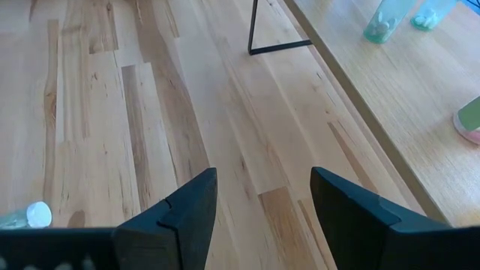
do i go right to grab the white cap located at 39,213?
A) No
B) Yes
A

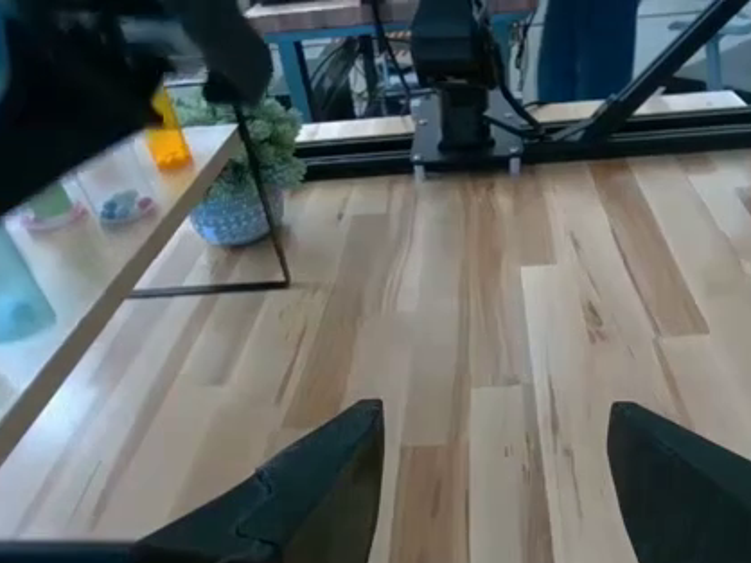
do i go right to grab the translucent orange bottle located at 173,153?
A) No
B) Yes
A

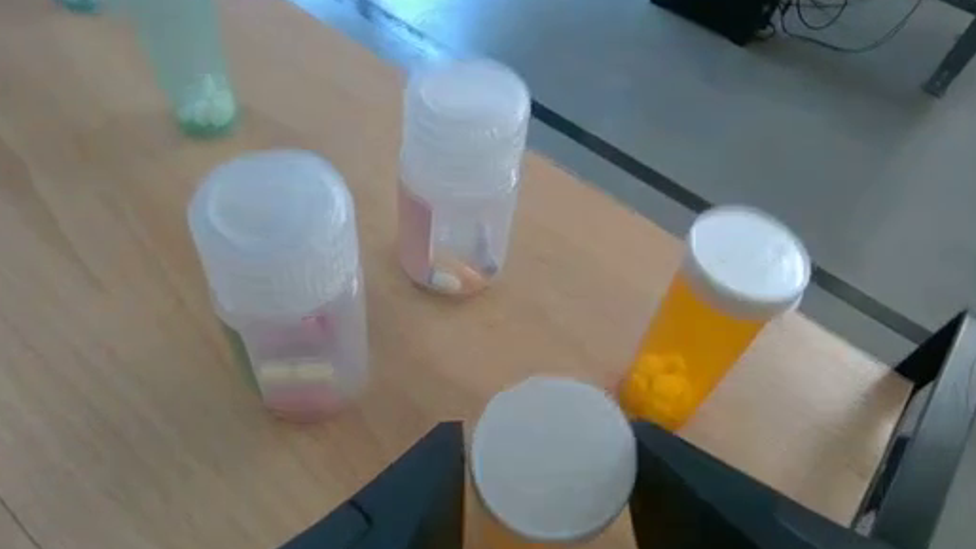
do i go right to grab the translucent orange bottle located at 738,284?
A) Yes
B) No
A

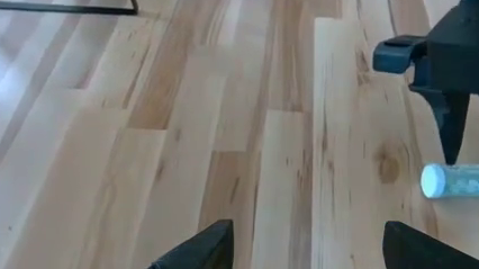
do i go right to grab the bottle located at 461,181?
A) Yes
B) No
A

